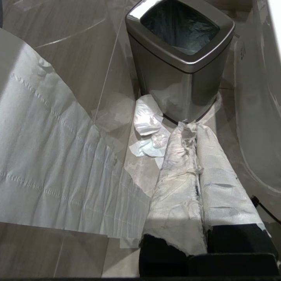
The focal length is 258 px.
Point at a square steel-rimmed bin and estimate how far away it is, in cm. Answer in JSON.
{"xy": [176, 78], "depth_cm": 57.0}
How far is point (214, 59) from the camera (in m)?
0.55
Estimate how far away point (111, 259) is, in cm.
64.9
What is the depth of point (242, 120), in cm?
73.1
